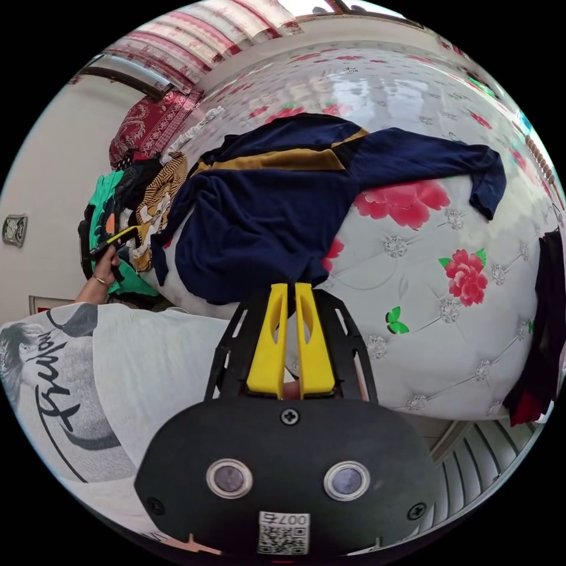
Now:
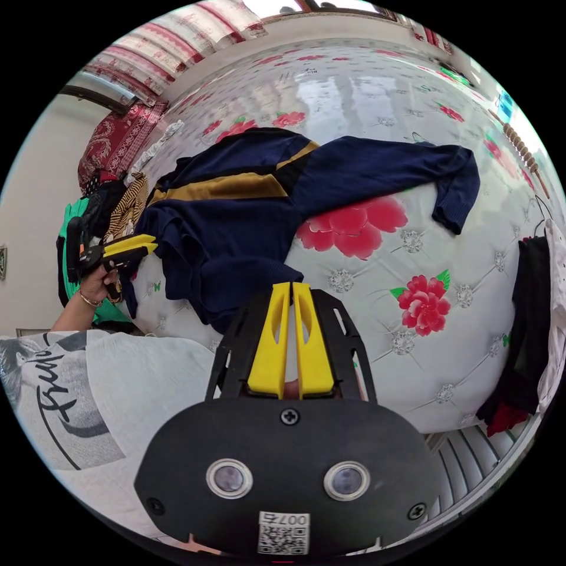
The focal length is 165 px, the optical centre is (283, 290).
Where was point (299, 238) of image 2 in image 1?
[355, 206]
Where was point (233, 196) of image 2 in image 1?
[288, 168]
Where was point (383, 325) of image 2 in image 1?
[433, 291]
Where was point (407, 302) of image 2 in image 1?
[452, 272]
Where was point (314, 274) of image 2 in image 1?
[370, 239]
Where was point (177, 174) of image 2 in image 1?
[224, 149]
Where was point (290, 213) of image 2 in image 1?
[348, 184]
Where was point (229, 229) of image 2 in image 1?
[283, 195]
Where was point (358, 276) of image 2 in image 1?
[411, 244]
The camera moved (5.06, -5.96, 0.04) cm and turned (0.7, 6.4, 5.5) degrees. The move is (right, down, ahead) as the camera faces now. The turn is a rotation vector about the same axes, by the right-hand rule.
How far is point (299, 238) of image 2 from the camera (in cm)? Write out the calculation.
Same point in image 1: (355, 206)
Lens distortion: too large to triangulate
Depth ≈ 23.8 cm
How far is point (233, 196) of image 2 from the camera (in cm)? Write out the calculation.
Same point in image 1: (288, 168)
Lens distortion: too large to triangulate
Depth ≈ 28.0 cm
